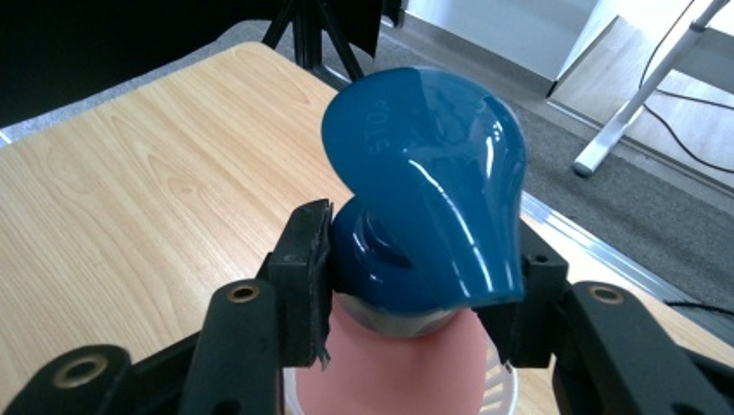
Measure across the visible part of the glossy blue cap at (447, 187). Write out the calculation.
Real size ~ 2.9 cm
Endpoints: (356, 196), (521, 181)
Size in pixels = sqrt((521 - 356)**2 + (196 - 181)**2) = 166 px
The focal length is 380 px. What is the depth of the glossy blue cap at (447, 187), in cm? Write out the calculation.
Distance from the camera = focal length * real size / size in pixels = 380 * 2.9 / 166 = 6.6 cm
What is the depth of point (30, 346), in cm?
25.5
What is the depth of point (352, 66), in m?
1.346
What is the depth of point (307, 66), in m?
1.504
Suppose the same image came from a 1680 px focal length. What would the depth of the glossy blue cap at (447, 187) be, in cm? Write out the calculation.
Distance from the camera = focal length * real size / size in pixels = 1680 * 2.9 / 166 = 29.3 cm
